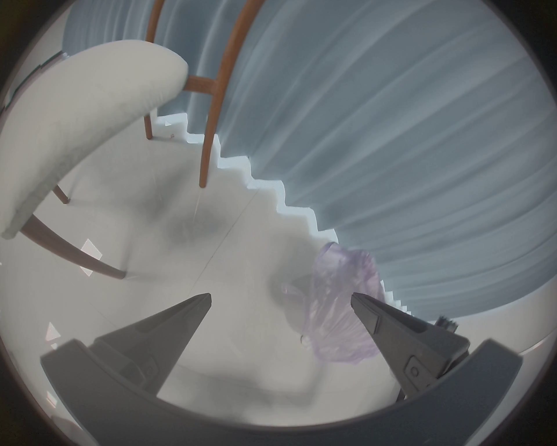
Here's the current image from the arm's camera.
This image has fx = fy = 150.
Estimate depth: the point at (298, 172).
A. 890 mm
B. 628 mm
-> B. 628 mm
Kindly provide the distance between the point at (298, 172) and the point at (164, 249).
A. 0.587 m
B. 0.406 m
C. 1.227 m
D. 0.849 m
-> A. 0.587 m
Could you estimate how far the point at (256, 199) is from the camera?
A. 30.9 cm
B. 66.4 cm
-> B. 66.4 cm
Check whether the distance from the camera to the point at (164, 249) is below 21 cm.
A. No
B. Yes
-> A. No
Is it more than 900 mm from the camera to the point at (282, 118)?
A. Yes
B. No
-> B. No
